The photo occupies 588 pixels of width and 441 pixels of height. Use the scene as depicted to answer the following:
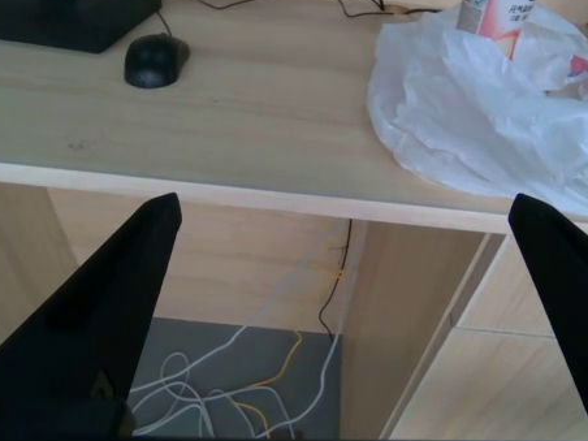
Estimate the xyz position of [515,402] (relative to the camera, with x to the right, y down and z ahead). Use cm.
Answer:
(27.1, 22.3, 50.3)

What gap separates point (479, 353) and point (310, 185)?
27.2 centimetres

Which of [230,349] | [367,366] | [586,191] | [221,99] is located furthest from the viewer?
[230,349]

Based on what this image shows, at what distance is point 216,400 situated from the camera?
3.562 ft

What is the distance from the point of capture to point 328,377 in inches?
43.87

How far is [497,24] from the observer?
0.35 meters

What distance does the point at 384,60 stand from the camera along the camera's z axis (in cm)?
42.1

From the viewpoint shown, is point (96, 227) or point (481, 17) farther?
point (96, 227)

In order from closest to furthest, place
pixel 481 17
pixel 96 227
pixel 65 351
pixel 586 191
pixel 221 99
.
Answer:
1. pixel 65 351
2. pixel 586 191
3. pixel 481 17
4. pixel 221 99
5. pixel 96 227

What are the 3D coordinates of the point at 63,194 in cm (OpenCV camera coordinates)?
(-48.6, -5.4, 93.3)

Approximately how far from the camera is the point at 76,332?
0.268 feet

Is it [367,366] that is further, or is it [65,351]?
[367,366]

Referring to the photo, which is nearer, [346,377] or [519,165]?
[519,165]

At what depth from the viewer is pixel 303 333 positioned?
1193mm

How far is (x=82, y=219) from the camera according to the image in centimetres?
98.1

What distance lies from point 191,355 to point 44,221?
0.49 meters

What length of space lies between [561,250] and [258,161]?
25.9 centimetres

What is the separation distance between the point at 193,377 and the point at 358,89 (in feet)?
3.06

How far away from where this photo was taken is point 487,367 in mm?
454

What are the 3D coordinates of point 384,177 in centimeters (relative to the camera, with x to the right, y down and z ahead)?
(7.1, -3.3, 33.0)

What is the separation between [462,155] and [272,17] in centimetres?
36.8

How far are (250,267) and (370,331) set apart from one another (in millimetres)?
370

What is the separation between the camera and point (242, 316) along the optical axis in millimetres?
1185
